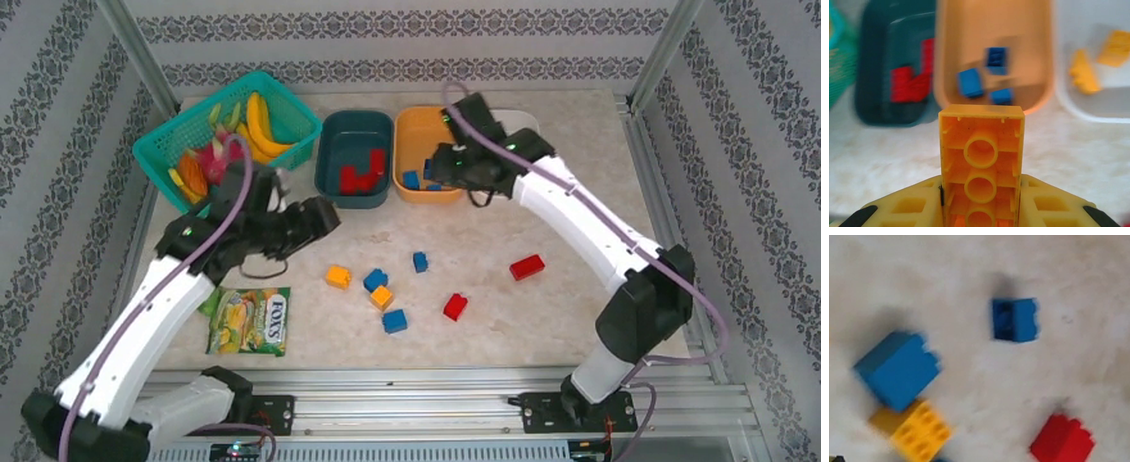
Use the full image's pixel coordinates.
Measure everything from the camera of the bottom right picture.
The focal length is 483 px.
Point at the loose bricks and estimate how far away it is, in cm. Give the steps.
Pixel: (898, 368)
Opposite edges: (873, 393), (926, 345)
Size in pixels = √((926 - 873)² + (393 - 345)²) = 72 px
Actual size ≈ 4.3 cm
Depth = focal length · actual size / size in pixels = 483 · 4.3 / 72 = 28.8 cm
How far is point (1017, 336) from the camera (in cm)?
34.9
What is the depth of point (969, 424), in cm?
36.2
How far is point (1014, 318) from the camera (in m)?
0.357
